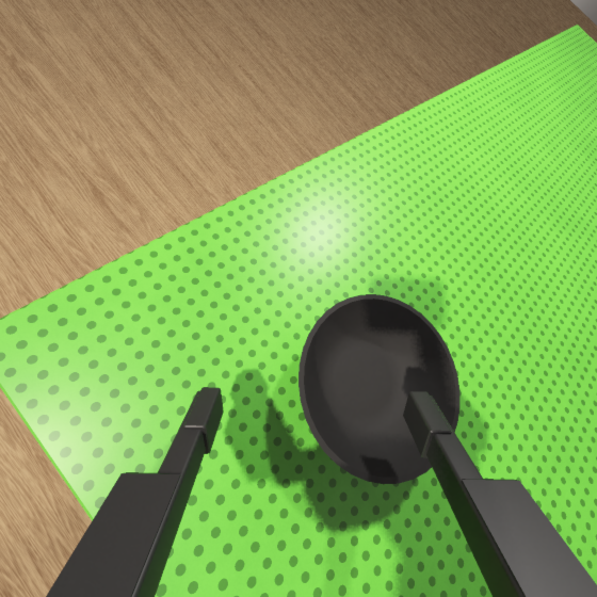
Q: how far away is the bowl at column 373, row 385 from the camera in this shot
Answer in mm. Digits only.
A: 170
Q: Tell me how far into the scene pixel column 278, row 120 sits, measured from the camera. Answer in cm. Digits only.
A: 109.1
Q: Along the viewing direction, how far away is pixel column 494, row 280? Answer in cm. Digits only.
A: 23.2
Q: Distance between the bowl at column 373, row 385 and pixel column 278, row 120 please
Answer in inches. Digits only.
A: 48.6
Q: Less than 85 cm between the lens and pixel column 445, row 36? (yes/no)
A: No.
